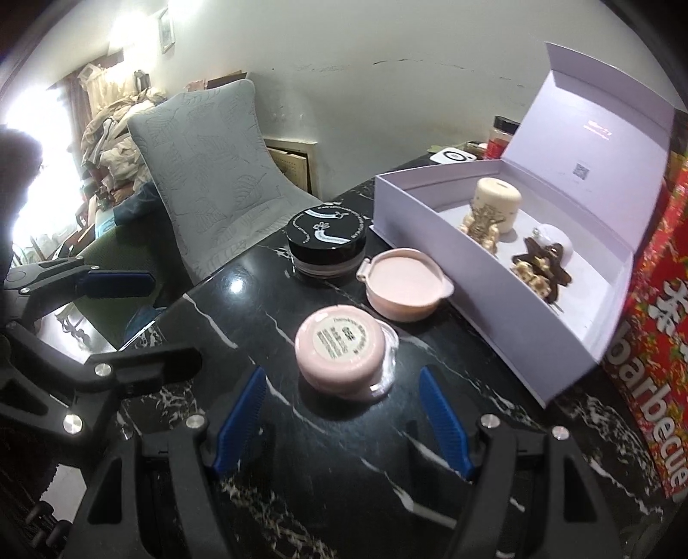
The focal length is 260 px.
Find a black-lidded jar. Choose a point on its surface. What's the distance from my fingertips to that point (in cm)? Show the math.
Where the fingertips would meet: at (343, 371), depth ≈ 12.9 cm
Black-lidded jar: at (327, 240), depth ≈ 19.7 cm
Forward = object depth − fingertip depth = 19.7 − 12.9 = 6.8 cm
Right of the fingertips ≈ -1.2 cm
Down from the fingertips ≈ -8.0 cm
Straight-line distance = √(forward² + right² + down²) = √(6.8² + (-1.2)² + (-8.0)²) = 10.6 cm
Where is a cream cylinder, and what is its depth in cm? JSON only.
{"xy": [497, 202], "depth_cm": 22.0}
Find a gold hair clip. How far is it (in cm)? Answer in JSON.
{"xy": [481, 227], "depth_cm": 21.7}
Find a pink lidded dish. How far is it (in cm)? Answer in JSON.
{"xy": [404, 285], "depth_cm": 18.1}
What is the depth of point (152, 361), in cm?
8.4
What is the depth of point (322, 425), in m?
0.138
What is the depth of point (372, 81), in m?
0.499
